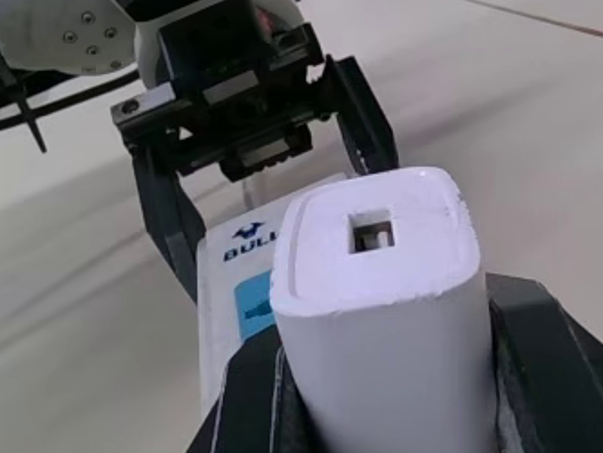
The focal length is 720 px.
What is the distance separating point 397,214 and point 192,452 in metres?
0.03

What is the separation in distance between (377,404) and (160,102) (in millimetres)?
180

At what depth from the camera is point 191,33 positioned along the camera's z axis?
0.772 feet

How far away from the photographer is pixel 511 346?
0.07 meters

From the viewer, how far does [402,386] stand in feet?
0.23

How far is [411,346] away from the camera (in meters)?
0.07

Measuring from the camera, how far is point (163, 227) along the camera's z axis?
0.22 meters

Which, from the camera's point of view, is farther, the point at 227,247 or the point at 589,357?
the point at 227,247

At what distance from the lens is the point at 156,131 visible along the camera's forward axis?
9.36 inches

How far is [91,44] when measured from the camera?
11.78 inches

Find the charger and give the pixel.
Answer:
(386, 383)

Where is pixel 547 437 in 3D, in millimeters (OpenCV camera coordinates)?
(21, 18, 59)

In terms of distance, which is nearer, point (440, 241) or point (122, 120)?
point (440, 241)

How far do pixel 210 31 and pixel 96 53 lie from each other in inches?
3.45

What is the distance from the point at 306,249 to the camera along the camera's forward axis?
0.08 metres

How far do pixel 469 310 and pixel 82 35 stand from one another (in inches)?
10.37

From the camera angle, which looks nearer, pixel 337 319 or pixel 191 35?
pixel 337 319

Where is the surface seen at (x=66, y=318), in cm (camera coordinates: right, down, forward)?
(-9.7, 3.8, 29.9)
